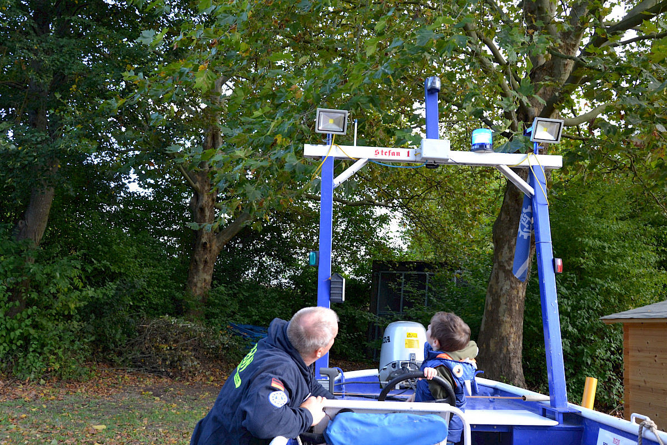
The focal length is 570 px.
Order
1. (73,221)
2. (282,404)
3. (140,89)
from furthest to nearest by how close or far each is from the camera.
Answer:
(73,221) > (140,89) > (282,404)

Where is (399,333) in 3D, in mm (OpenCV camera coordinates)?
(599, 1008, 5160)

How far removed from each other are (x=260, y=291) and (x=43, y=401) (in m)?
7.67

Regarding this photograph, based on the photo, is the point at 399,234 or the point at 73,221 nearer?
the point at 73,221

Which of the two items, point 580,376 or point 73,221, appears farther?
point 73,221

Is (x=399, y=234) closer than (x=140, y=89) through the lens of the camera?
No

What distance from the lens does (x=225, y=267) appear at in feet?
54.5

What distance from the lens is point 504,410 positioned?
441 cm

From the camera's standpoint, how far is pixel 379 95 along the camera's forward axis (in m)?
8.27

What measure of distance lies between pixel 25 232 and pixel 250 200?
20.9ft

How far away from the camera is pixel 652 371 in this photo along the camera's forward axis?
23.8 ft

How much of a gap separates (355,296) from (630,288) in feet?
29.8

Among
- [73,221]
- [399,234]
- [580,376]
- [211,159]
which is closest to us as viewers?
[211,159]

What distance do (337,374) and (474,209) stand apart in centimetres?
1028

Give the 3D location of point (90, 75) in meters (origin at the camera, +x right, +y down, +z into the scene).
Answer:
(-4.22, -2.56, 9.88)

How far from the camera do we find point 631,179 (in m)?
10.9

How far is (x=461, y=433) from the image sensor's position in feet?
11.0

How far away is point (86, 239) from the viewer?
12.9m

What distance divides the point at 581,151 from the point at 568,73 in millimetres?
1822

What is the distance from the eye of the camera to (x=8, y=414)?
7.90 meters

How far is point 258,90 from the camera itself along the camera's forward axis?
8883mm

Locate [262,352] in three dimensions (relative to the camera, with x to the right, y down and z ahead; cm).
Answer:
(-33, 60, 263)

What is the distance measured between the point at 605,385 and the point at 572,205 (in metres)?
3.21
